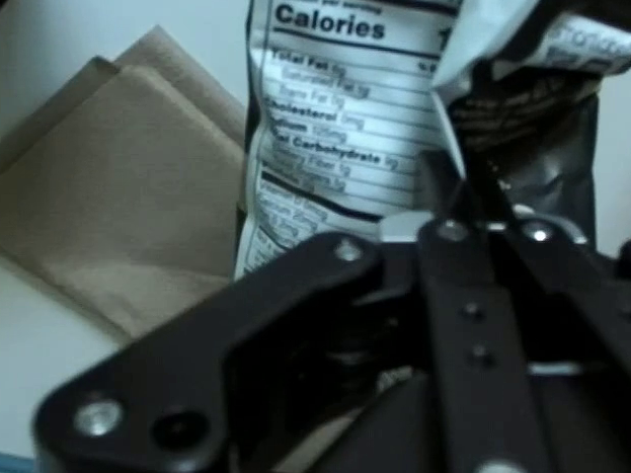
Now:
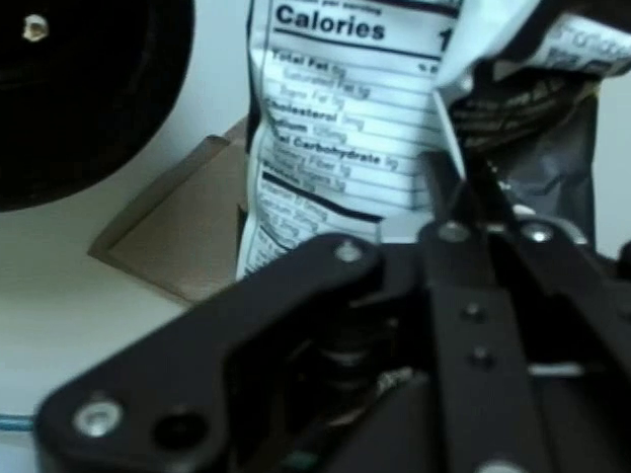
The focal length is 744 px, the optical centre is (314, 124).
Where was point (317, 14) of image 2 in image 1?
moved
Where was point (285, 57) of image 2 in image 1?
moved
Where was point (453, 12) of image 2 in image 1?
moved
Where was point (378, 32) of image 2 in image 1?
moved
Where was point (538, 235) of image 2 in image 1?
on the gripper
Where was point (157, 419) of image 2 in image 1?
on the gripper
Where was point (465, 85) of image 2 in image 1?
moved
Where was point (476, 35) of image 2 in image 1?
moved
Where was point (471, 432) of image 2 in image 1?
on the gripper
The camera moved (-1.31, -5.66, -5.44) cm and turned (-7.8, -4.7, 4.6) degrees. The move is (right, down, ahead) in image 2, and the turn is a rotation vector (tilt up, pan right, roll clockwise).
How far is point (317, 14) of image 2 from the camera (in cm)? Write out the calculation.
Same point in image 1: it moved, so can't triangulate
Depth ≈ 15.1 cm
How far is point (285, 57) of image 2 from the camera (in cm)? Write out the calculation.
Same point in image 1: it moved, so can't triangulate
Depth ≈ 15.7 cm
